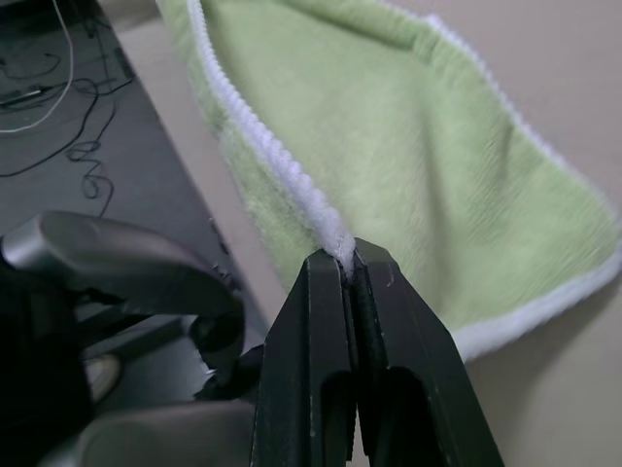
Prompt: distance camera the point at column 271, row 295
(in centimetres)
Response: About 15.3 cm.

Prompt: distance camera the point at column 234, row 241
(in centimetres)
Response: About 18.8 cm.

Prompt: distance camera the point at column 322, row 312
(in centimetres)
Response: About 6.6 cm.

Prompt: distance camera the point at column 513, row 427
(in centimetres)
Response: About 12.8 cm.

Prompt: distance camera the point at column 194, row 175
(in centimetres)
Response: About 23.4 cm.

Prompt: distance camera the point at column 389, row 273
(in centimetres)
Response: About 7.3 cm.

